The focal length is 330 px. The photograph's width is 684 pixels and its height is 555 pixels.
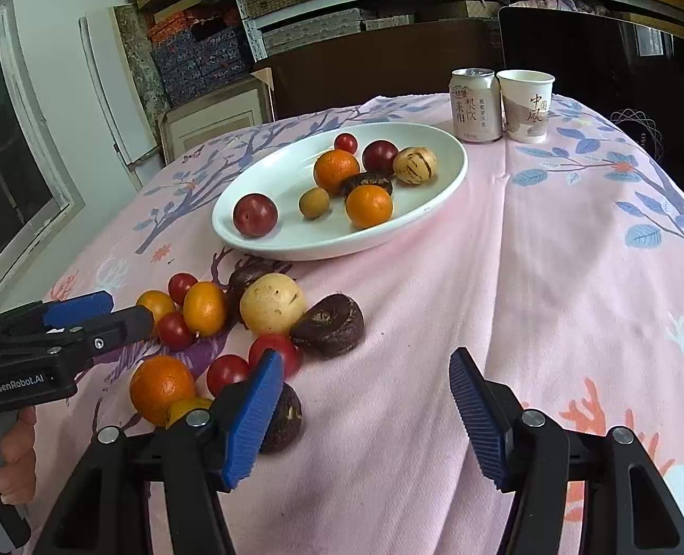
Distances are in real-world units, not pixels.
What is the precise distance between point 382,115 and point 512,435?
20.60 inches

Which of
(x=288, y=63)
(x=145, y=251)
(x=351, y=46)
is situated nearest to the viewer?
(x=145, y=251)

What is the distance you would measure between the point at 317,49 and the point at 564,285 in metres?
1.20

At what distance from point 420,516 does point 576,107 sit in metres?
0.57

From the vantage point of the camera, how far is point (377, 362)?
184 mm

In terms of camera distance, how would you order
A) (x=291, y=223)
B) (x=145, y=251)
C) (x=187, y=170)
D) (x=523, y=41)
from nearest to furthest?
1. (x=291, y=223)
2. (x=145, y=251)
3. (x=187, y=170)
4. (x=523, y=41)

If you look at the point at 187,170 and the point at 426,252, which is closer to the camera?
the point at 426,252

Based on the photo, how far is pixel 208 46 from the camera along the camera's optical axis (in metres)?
1.11

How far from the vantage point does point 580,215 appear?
211mm

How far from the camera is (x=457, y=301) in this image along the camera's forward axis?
0.649ft

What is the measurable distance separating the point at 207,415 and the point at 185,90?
1.71 m

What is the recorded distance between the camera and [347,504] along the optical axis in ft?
0.42

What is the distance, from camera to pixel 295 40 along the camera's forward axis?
102.2 centimetres

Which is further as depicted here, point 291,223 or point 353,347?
point 291,223

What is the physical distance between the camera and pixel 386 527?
0.11m

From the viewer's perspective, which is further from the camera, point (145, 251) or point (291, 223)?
point (145, 251)

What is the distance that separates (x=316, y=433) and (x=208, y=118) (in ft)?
4.65

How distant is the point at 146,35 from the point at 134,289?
1.63m

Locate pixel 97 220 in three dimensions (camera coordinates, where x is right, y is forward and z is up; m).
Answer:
(-1.072, 1.121, 0.237)

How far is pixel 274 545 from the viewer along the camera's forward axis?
0.12 meters

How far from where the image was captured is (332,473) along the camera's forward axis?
0.464 feet

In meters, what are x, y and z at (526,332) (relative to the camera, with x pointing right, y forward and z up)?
(0.104, 0.163, -0.032)

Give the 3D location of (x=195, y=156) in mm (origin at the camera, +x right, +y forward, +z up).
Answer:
(-326, 635, 262)
